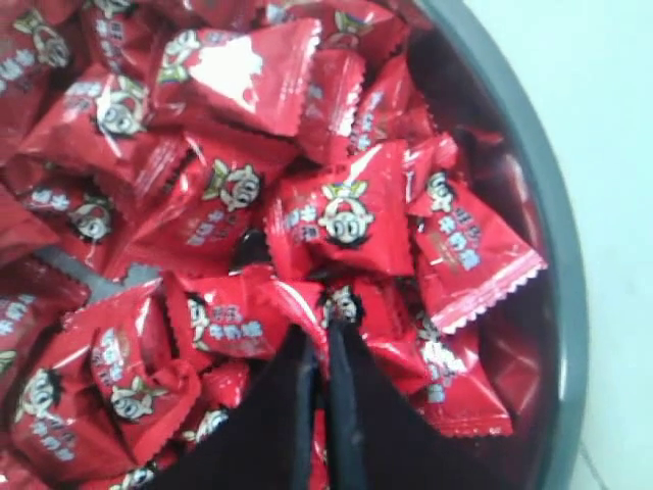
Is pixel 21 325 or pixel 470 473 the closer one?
pixel 470 473

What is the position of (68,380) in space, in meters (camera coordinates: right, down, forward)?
(-0.066, 0.040, 0.131)

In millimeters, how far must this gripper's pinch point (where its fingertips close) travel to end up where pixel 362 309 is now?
15

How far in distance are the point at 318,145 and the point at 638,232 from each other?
0.109 metres

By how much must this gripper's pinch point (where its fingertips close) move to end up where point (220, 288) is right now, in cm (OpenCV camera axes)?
(-2.5, -1.6, 0.6)

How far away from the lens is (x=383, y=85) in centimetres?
12.5

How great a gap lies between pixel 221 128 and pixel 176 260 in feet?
0.135

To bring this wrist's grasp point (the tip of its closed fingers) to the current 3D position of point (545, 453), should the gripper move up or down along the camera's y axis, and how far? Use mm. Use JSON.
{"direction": "down", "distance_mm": 23}

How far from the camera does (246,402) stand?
8.1 centimetres

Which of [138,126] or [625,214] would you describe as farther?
[625,214]

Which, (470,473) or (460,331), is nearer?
(470,473)

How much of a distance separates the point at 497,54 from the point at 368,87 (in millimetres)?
32

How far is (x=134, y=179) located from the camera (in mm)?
118

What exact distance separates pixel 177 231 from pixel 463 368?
8.4 centimetres

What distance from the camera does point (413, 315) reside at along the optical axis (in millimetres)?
134

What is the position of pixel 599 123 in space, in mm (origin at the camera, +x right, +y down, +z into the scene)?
(88, -32, 163)

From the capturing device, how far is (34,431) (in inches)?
5.01

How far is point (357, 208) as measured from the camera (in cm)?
11.7

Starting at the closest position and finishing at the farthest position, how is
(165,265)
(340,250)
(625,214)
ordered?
(340,250), (165,265), (625,214)

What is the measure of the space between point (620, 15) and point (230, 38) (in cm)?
13.0

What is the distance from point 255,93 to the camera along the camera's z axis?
0.113 meters

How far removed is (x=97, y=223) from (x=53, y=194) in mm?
13

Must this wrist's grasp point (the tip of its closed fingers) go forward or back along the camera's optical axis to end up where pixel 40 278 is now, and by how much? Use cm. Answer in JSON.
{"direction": "forward", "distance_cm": 2.1}

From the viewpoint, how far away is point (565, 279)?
0.121 meters

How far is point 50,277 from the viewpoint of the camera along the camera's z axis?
0.143 metres

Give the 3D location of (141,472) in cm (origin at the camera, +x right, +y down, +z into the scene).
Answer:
(-4.8, 6.5, 13.4)

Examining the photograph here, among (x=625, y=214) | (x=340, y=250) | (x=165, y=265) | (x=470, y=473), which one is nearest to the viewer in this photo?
(x=470, y=473)
